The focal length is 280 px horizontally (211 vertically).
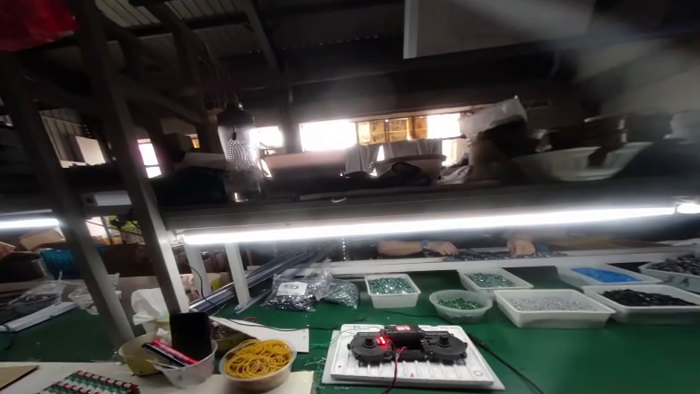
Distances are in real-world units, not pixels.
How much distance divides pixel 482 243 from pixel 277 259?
1015 millimetres

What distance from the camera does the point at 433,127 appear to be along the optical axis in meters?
8.421

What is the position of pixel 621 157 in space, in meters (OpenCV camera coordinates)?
(0.401, -0.071, 0.490)

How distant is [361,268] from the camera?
1.128 metres

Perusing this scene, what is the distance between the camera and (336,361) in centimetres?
47.9

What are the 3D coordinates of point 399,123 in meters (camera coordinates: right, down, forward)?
(1.262, -2.478, 8.471)

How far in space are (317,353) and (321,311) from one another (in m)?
0.237

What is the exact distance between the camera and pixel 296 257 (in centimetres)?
106.5

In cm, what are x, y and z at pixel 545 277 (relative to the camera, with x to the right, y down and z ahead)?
(62.0, 34.3, 90.8)

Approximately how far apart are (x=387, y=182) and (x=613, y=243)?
1491 mm

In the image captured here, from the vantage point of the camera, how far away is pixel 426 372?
1.456 feet

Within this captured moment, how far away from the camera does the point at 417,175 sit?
55.5 cm

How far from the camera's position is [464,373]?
0.441 meters

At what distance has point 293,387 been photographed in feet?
1.364

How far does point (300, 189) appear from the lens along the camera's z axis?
0.543 meters
